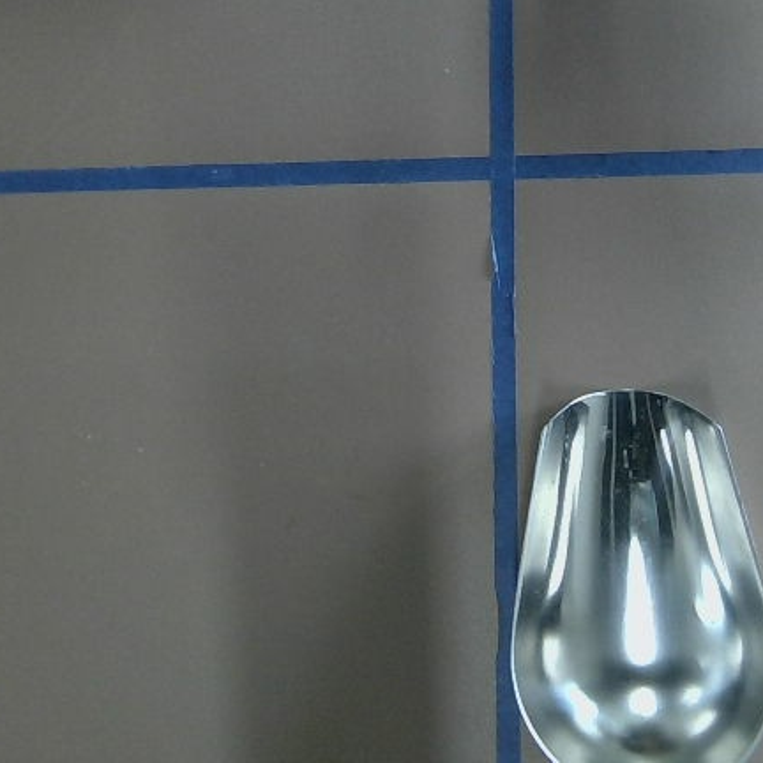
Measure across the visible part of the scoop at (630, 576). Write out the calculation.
Real size ≈ 9.5 cm
Opposite edges: (518, 576), (760, 576)
Size in the image = 760 - 518 = 242 px
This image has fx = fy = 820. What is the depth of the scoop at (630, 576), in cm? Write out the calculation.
Distance from the camera = focal length × real size / size in the image = 820 × 9.5 / 242 = 32.2 cm
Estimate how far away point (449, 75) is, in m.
0.34
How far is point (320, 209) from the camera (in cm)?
34.8
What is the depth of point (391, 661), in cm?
34.8
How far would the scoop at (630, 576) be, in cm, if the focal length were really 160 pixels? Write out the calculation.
Distance from the camera = focal length × real size / size in the image = 160 × 9.5 / 242 = 6.3 cm
